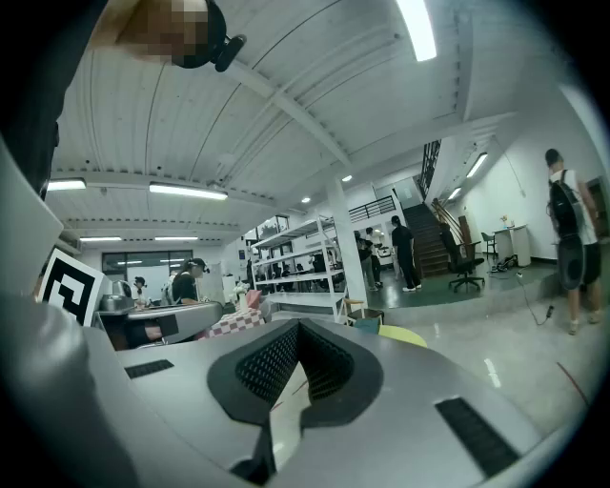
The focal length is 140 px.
Q1. Does the camera see the spot at <316, 124> at a greater distance than the spot at <325, 176>?
A1. No

Q2. Compute the depth of the spot at <355, 315> in camera coordinates. Roughly is fine.
A2. Approx. 6 ft

Q3. What's the depth to the spot at <423, 315>? Roughly is fine.
A3. Approx. 5 ft

Q4. Tell me the distance from the viewpoint to the spot at <237, 231>. Roughly is fine.
A4. Approx. 14 ft

Q5. Tell me the distance between the camera and the spot at <345, 122>. Roughly is fine.
A5. Approx. 5 ft

Q6. Estimate depth: the spot at <286, 159>. Roughly is fine.
A6. Approx. 7 ft

